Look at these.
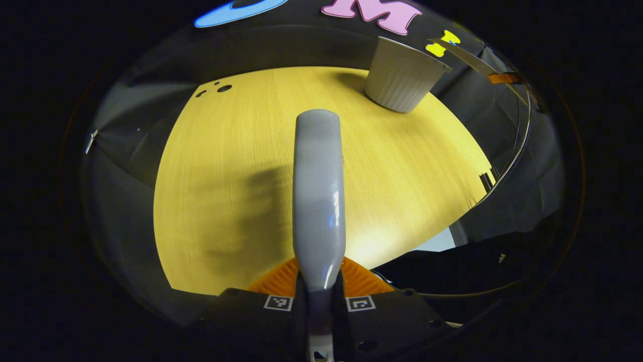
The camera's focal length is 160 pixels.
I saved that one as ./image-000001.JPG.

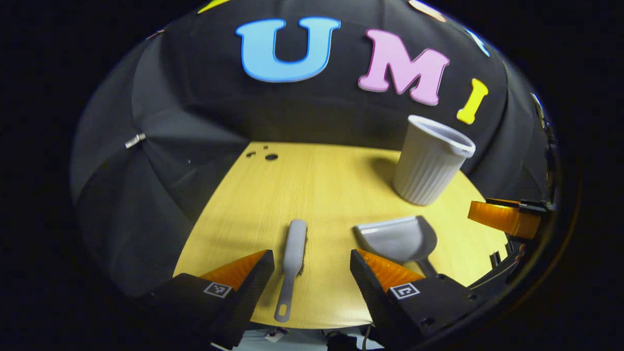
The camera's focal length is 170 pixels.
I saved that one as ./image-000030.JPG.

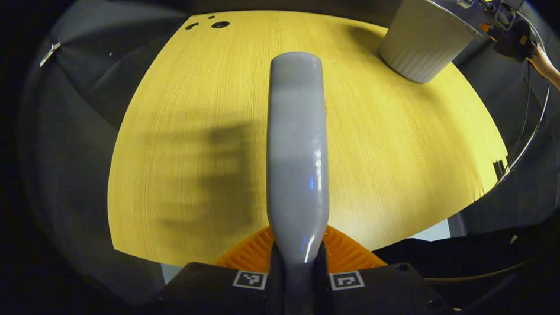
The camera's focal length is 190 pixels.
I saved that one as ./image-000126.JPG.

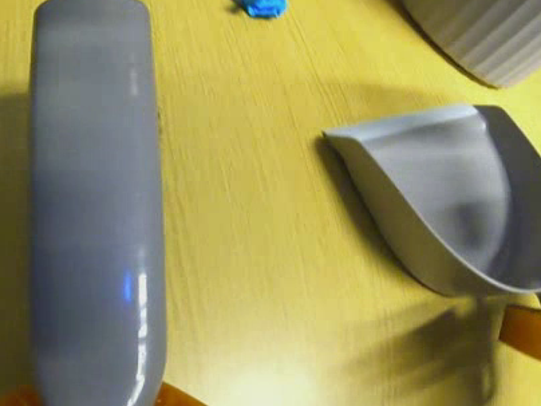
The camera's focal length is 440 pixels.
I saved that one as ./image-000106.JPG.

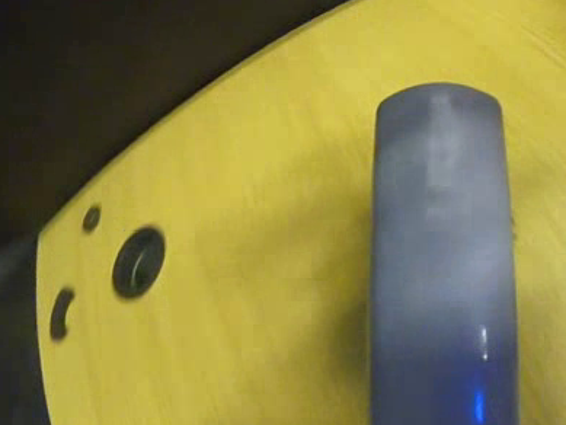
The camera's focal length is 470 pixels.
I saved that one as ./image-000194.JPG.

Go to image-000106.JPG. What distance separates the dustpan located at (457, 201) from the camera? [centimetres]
30.4 centimetres
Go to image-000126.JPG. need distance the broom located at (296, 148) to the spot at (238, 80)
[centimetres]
27.3 centimetres
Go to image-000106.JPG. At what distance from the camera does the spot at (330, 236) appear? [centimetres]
24.3 centimetres
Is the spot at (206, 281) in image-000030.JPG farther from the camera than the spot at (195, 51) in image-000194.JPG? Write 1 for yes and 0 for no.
0
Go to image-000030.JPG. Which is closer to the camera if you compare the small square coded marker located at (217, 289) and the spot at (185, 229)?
The small square coded marker located at (217, 289)
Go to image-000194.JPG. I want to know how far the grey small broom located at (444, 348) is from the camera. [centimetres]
9.4 centimetres
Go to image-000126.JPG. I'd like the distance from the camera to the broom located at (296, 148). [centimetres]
10.4 centimetres
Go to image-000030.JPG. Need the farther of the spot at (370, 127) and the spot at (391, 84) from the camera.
The spot at (370, 127)
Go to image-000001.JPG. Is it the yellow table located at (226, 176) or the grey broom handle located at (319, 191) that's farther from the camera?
The yellow table
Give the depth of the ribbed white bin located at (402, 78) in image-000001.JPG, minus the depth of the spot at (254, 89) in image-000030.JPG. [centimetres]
-12.3 centimetres
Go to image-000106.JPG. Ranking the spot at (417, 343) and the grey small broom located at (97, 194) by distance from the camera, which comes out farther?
The spot at (417, 343)
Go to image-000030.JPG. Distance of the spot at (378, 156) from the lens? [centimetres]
69.1 centimetres
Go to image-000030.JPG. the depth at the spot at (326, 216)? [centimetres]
41.6 centimetres
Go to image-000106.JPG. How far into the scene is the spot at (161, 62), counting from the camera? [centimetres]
23.9 centimetres
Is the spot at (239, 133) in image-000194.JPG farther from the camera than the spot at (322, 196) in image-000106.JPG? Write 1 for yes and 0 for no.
1
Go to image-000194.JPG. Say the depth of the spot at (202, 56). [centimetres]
33.6 centimetres
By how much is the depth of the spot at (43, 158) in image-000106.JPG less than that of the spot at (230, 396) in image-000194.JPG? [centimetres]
12.1 centimetres
